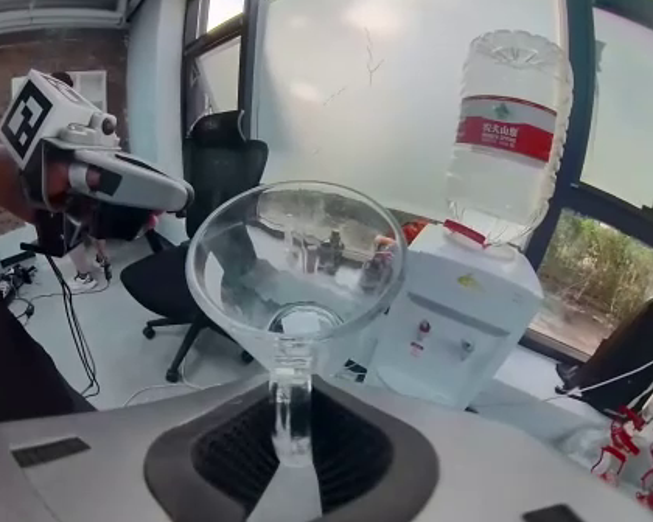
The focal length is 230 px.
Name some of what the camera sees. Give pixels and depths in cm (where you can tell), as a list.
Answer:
- taps [425,331]: 52.5 cm
- cup [293,261]

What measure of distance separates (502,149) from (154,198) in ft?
1.796

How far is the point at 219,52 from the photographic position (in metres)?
1.423

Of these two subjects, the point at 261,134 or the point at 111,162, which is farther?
the point at 261,134

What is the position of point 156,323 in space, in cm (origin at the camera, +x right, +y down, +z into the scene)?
(-96.0, 36.5, 111.1)

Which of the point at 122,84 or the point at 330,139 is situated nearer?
the point at 330,139

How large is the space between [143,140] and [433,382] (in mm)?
2985

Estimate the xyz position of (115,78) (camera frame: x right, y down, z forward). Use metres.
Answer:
(-2.452, -2.203, 1.693)

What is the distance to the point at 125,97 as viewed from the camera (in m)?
1.895

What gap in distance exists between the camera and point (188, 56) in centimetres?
154.4

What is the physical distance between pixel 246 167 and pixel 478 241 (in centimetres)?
95.8

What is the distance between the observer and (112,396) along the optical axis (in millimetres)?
742

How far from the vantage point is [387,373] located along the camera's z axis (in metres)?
0.663

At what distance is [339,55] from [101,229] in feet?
4.564

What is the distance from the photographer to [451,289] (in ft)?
1.561

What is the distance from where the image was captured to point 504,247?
50.6cm

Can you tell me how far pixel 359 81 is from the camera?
1018mm

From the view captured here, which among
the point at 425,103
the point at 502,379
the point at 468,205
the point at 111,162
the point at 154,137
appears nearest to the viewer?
the point at 111,162
